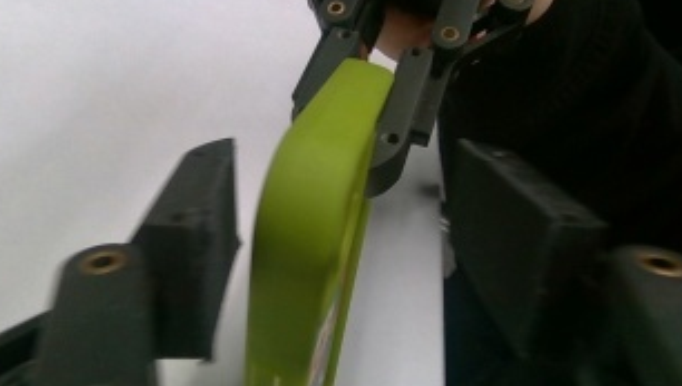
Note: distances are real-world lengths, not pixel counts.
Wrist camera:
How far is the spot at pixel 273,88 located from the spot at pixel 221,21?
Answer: 3.0 inches
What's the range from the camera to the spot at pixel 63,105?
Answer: 10.1 inches
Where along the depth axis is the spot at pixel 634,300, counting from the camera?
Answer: 2.7 inches
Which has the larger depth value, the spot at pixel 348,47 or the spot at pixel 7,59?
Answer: the spot at pixel 7,59
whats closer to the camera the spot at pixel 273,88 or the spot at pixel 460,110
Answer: the spot at pixel 460,110
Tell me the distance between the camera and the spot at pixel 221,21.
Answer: 15.0 inches
